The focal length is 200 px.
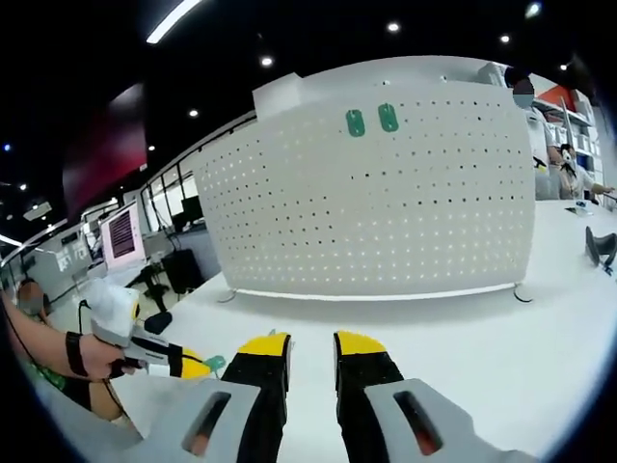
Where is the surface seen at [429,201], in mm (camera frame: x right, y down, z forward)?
(182, -58, 275)

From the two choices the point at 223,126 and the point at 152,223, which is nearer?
the point at 223,126

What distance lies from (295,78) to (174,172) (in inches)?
161.41

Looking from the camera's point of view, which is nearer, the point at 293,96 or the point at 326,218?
the point at 326,218

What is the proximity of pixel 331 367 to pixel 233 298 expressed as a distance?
332mm

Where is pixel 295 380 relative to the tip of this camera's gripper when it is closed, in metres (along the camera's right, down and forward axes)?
(-0.034, 0.139, 0.102)

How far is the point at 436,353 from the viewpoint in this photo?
8.24 inches

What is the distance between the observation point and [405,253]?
0.319 m

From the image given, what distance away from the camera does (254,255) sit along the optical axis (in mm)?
442

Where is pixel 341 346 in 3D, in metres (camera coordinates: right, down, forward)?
(0.014, 0.052, 0.088)

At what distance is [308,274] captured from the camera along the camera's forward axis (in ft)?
1.328

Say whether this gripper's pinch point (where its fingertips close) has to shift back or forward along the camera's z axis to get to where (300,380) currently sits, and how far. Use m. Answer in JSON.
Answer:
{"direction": "forward", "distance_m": 0.101}

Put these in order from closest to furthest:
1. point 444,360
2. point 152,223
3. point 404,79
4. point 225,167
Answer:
point 444,360, point 225,167, point 404,79, point 152,223

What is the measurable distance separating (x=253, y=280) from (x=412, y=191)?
39.3cm

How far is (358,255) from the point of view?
35.2 centimetres

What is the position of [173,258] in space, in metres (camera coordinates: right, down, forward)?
(-1.797, 0.250, 2.193)

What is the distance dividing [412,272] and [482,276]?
0.148 m

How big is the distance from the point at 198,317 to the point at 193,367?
24.2cm

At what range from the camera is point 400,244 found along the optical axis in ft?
1.039

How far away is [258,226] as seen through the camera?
0.408 meters

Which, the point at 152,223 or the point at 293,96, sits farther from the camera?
the point at 152,223

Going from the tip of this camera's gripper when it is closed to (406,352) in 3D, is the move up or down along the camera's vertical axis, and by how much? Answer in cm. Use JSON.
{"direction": "down", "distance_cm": 10.4}

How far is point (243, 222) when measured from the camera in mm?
421

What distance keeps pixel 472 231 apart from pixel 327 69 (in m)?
3.051

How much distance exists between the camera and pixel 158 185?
458.5cm

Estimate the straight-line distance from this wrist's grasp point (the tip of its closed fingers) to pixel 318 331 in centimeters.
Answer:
22.2

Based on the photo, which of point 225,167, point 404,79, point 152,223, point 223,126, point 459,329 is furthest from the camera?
point 152,223
